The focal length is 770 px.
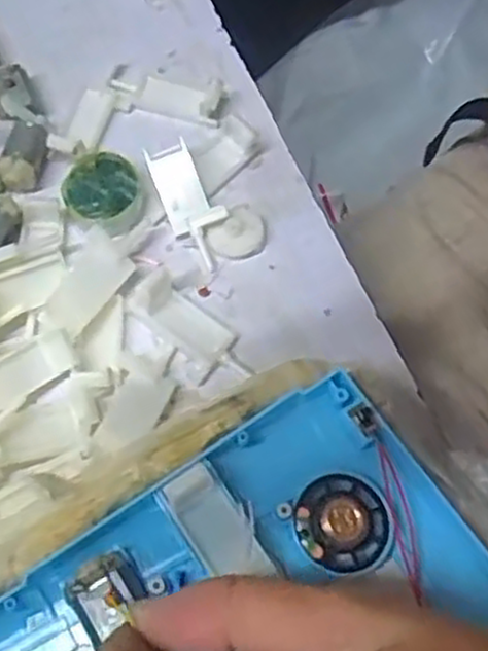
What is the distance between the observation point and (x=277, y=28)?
1013 millimetres

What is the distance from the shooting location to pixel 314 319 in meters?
0.313

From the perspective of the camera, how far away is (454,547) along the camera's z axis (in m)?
0.248

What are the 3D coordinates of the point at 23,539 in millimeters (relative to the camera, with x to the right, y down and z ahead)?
(-69, 66, 242)

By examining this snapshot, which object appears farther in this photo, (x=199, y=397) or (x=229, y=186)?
(x=229, y=186)

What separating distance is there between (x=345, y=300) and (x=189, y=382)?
71 mm

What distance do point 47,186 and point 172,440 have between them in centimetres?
13.9

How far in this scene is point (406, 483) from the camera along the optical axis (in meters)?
0.254

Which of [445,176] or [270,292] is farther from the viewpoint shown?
[445,176]

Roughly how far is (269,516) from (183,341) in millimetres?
78

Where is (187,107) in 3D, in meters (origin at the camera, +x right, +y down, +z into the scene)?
(-0.025, -0.099, 0.342)

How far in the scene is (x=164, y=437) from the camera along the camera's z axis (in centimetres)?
25.1

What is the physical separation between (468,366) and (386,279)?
0.058m

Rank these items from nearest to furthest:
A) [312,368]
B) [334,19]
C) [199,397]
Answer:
[312,368] < [199,397] < [334,19]

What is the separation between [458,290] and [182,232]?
0.453 feet

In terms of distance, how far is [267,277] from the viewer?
319mm

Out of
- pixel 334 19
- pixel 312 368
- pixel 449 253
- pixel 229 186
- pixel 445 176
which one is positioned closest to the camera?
pixel 312 368

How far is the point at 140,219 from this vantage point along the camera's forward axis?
0.322m

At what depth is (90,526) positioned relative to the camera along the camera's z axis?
0.789ft

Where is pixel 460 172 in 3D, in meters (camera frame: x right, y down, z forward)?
(0.118, -0.085, 0.432)

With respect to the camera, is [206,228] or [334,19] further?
[334,19]

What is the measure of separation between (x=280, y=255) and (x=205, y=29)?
4.99 inches

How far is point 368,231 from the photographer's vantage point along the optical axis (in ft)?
1.418
